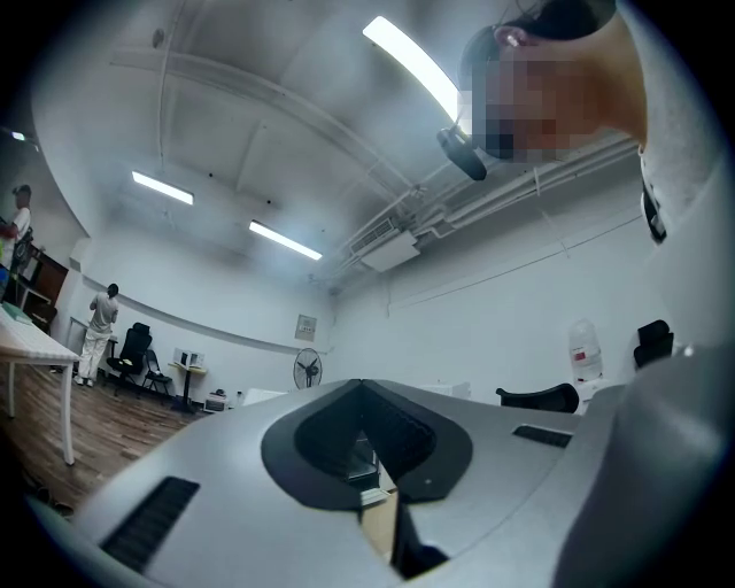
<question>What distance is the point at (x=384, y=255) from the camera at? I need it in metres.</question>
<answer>2.8 m</answer>
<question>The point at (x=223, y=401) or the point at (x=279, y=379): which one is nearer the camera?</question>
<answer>the point at (x=223, y=401)</answer>
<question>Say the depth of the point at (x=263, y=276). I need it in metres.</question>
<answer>3.5 m</answer>
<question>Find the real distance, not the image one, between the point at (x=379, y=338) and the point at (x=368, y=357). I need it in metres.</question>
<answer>0.4 m</answer>
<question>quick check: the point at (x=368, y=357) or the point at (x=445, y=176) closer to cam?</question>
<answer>the point at (x=445, y=176)</answer>
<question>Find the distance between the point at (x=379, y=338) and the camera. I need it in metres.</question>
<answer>3.0 m</answer>
